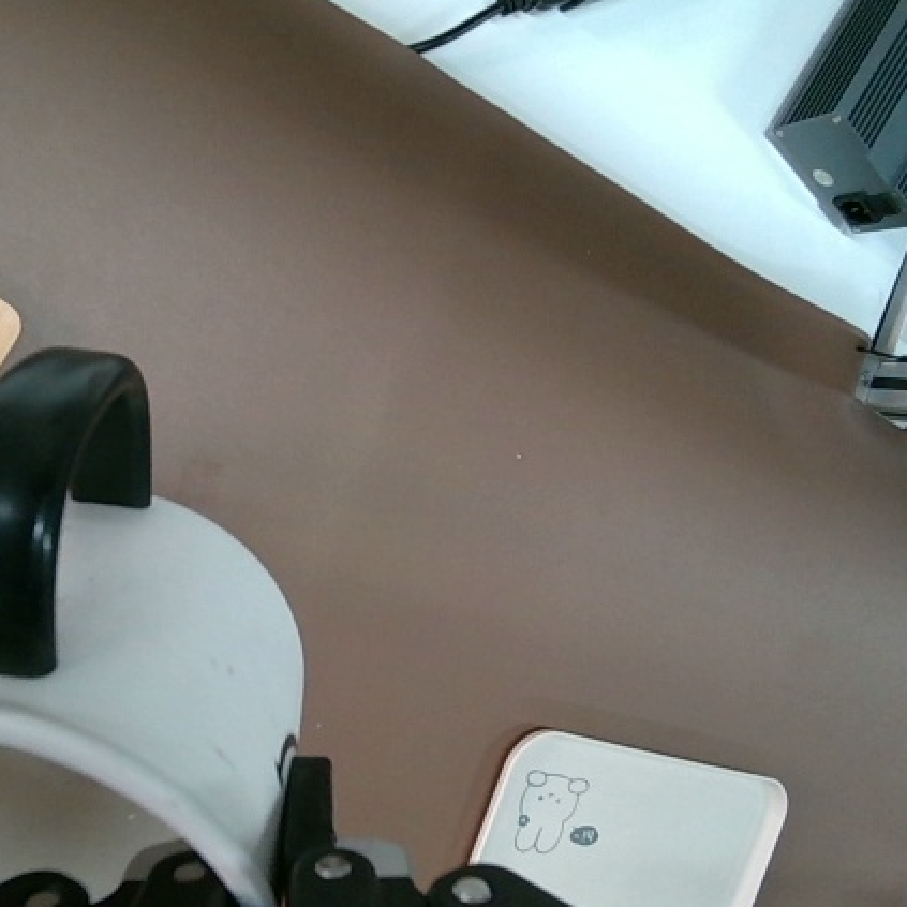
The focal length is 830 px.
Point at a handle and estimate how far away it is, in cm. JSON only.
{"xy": [28, 502], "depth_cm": 10.3}
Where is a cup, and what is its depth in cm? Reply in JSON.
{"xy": [136, 657], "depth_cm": 12.2}
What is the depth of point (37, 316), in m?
0.430
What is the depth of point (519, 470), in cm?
56.1
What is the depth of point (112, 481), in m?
0.154
